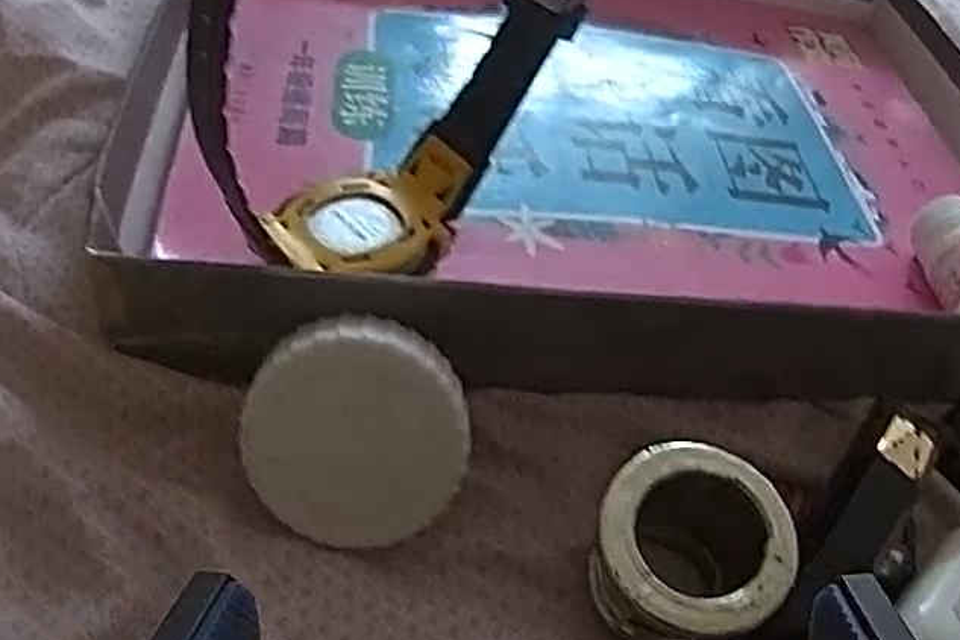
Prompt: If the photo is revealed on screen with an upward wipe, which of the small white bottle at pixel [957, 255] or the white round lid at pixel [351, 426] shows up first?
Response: The white round lid.

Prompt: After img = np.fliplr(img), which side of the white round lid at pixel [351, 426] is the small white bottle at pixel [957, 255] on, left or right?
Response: Left.

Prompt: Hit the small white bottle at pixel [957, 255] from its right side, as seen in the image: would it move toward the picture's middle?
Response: Yes.

